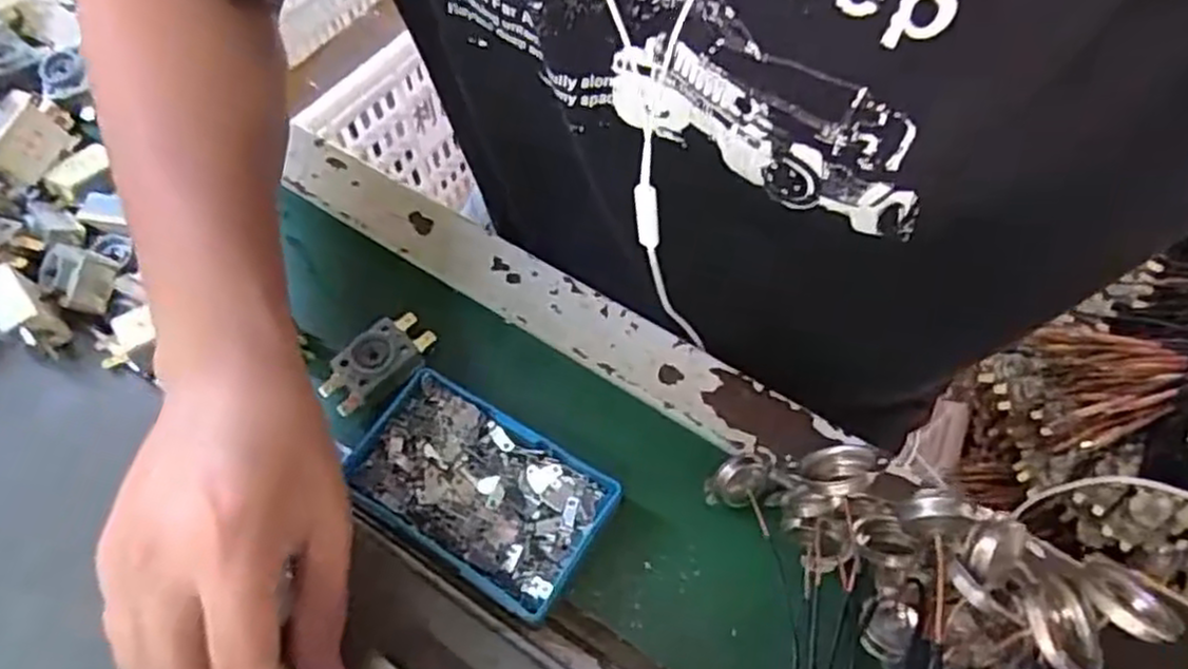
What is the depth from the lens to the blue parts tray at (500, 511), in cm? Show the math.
Opposite edges: (375, 423), (582, 559)
Physical size across the view: about 11.5 cm
Size in the image = sqrt((582 - 375)^2 + (559 - 423)^2) = 248 px
Focal length: about 760 px
Distance = focal length * physical size / size in the image = 760 * 11.5 / 248 = 35.2 cm
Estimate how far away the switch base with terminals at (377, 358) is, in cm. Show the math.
Opposite edges: (318, 393), (417, 320)
Physical size across the view: about 6.2 cm
Size in the image = sqrt((417 - 318)^2 + (393 - 320)^2) = 123 px
Distance = focal length * physical size / size in the image = 760 * 6.2 / 123 = 38.3 cm
